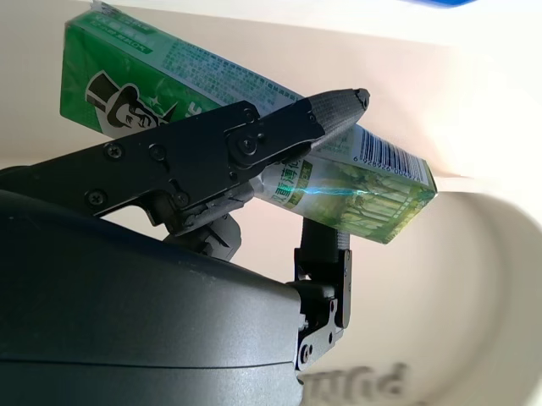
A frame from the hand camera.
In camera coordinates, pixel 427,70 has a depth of 46 centimeters.
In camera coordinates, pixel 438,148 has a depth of 50 centimeters.
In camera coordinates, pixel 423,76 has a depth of 46 centimeters.
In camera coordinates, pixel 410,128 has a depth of 49 centimeters.
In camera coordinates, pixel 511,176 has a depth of 53 centimeters.
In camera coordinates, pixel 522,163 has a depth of 53 centimeters.
